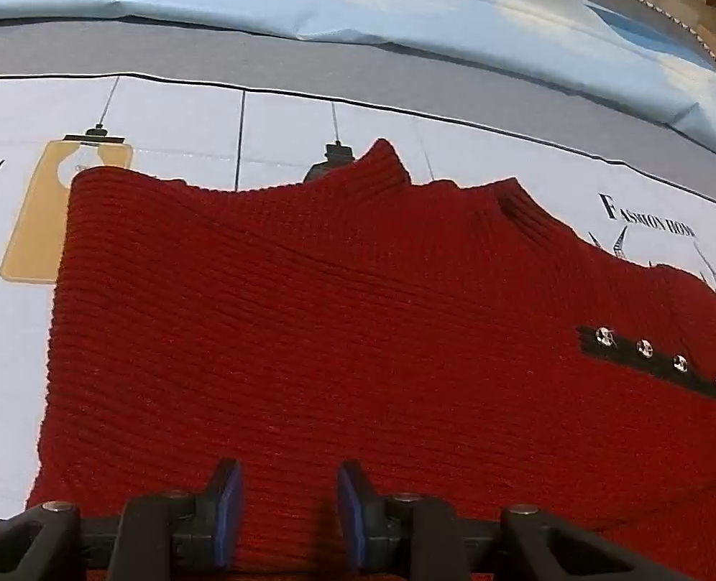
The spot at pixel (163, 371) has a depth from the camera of 20.3 centimeters.
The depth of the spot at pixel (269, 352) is 22.5 centimeters.
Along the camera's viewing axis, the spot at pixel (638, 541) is 21.3 centimeters out.
